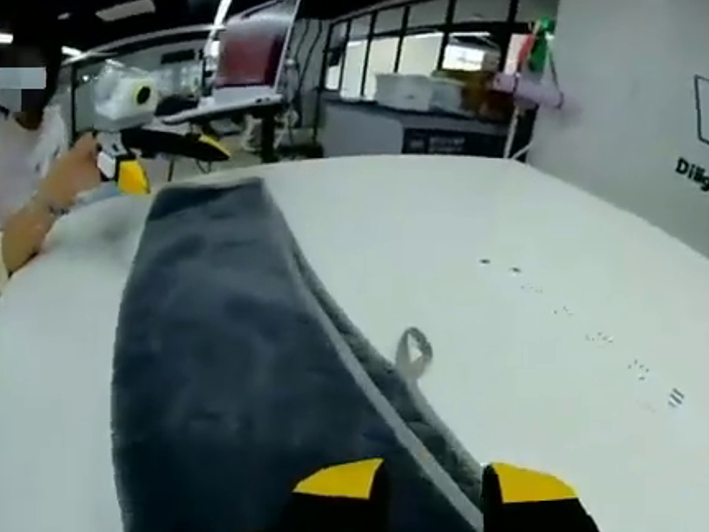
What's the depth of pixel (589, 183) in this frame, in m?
About 2.07 meters
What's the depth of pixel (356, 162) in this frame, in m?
About 0.70 meters
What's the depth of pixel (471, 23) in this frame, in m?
About 3.39 meters
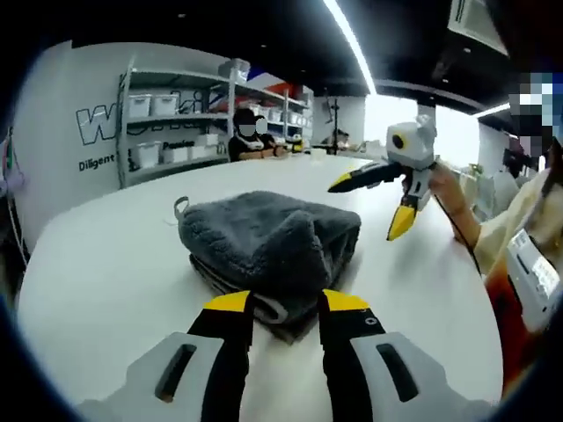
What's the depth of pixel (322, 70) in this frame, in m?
About 3.89 meters
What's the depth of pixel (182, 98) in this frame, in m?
About 2.12 meters
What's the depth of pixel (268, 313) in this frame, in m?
About 0.14 meters
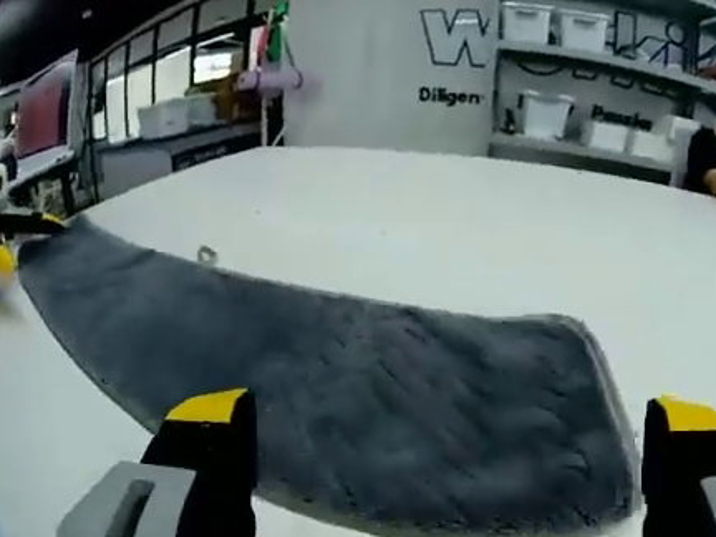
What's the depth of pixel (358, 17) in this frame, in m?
About 2.19 meters
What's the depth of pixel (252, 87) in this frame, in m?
About 2.01 meters
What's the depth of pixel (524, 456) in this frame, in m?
About 0.13 meters
